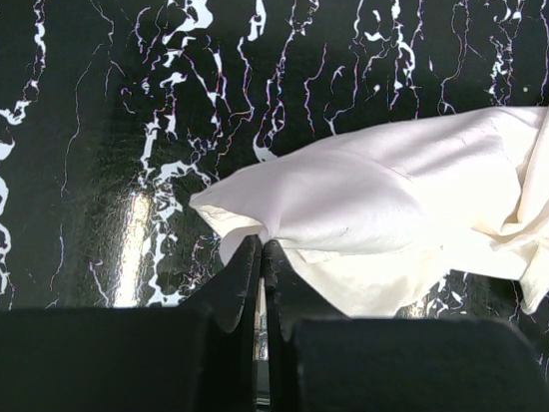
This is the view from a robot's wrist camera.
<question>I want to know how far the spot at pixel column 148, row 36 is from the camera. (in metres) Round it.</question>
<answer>0.32 metres</answer>
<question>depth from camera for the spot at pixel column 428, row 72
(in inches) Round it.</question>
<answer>14 inches</answer>
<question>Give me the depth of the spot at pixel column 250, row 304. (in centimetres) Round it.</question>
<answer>9 centimetres</answer>
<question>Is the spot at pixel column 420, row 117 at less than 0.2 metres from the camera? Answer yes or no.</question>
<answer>No</answer>
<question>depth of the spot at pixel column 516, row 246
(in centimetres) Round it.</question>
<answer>34 centimetres</answer>
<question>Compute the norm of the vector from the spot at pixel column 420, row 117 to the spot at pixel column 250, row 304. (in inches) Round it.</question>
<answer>13 inches</answer>
